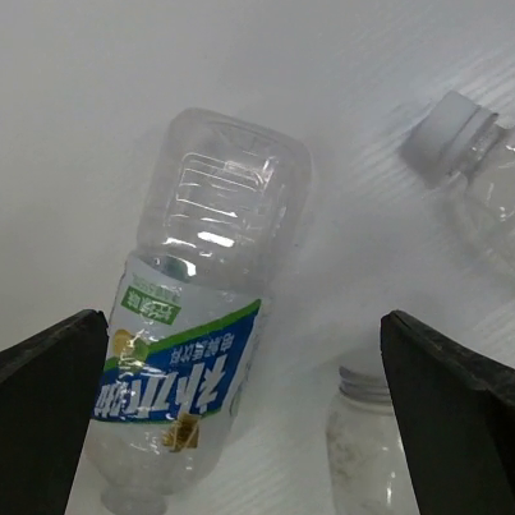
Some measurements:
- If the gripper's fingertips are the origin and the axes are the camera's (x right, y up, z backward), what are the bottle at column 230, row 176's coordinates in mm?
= (-7, 50, -53)
